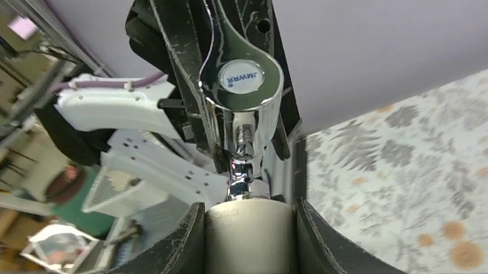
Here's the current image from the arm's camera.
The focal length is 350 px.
fingertip plane to the shiny chrome faucet at (x=240, y=78) (cm) = 3.5
